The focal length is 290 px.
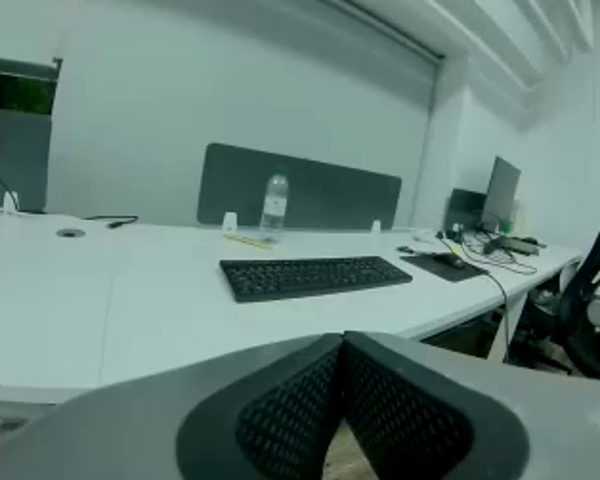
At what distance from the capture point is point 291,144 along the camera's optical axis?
1.14 metres

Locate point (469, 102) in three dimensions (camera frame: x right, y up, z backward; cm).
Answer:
(92.8, 74.4, -129.5)

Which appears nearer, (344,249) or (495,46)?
(344,249)

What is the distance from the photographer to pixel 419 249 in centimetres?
99.5

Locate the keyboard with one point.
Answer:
[314, 276]

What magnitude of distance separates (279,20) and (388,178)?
2.598ft

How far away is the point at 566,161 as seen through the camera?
4.830 feet

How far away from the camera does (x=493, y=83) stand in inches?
54.01

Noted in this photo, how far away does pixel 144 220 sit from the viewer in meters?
0.99

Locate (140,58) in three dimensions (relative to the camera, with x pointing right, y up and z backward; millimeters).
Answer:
(-564, 582, -811)

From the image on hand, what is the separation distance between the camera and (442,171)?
4.637ft

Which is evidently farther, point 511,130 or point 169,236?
point 511,130

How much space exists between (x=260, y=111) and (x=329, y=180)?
0.39m

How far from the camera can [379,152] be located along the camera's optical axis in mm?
1357

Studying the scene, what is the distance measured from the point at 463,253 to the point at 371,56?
100.7cm

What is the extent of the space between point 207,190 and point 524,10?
5.596ft

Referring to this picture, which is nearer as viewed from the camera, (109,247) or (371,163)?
(109,247)

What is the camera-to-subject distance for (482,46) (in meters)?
1.21
